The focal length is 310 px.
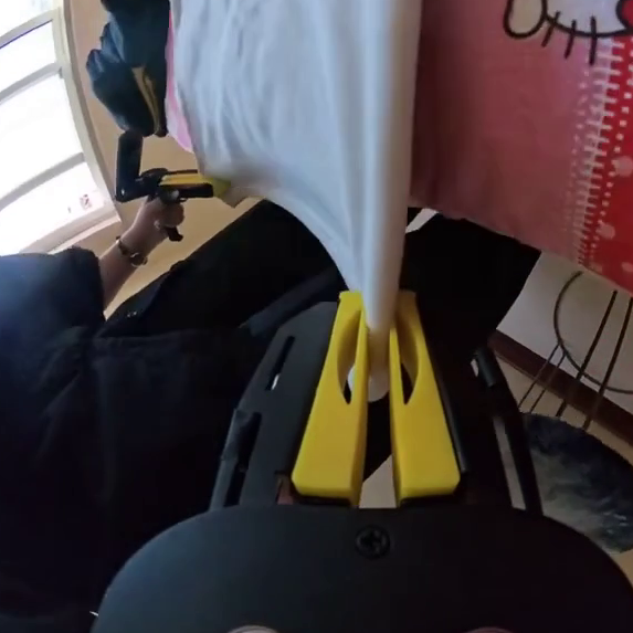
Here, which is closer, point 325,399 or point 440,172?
point 325,399

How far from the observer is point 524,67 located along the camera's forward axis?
0.295ft

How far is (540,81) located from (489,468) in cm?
15.5

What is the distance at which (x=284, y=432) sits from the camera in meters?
0.073

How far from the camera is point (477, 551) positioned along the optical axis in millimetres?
40

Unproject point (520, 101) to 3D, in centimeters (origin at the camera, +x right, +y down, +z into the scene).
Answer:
(9.2, -10.2, 10.2)

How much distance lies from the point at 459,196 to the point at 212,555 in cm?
20.8

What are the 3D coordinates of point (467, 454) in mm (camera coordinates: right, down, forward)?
(33, 32, 61)

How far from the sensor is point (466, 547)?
41 millimetres

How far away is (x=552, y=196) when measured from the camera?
0.120 meters

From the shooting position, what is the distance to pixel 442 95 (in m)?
0.134

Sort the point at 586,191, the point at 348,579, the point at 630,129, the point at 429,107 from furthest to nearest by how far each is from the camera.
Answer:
the point at 429,107, the point at 586,191, the point at 630,129, the point at 348,579

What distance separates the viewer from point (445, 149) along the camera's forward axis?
0.158m

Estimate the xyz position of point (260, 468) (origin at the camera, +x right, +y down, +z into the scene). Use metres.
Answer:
(-0.014, 0.034, 0.066)

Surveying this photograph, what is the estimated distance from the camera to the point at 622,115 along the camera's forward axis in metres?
0.066

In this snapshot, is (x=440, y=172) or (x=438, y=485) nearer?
(x=438, y=485)

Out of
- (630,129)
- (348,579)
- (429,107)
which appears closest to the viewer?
(348,579)

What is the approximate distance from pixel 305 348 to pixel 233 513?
0.169 ft

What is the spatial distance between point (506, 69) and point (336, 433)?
16.7 centimetres

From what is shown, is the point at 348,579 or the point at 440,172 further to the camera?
the point at 440,172

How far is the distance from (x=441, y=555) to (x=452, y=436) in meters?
0.030

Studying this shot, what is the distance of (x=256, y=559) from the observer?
4.5 cm

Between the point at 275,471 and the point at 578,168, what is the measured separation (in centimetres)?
16.8
